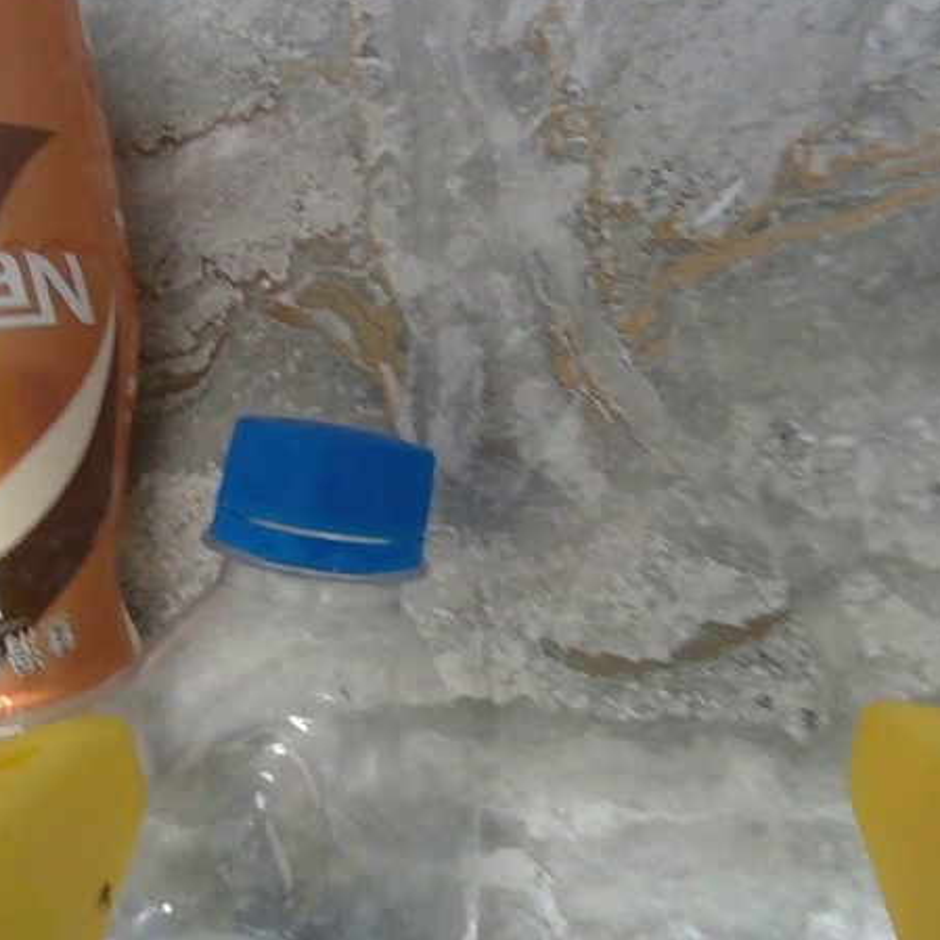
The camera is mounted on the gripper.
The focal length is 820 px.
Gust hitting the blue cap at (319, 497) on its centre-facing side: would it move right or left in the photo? left
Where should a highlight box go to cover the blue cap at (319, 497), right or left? left
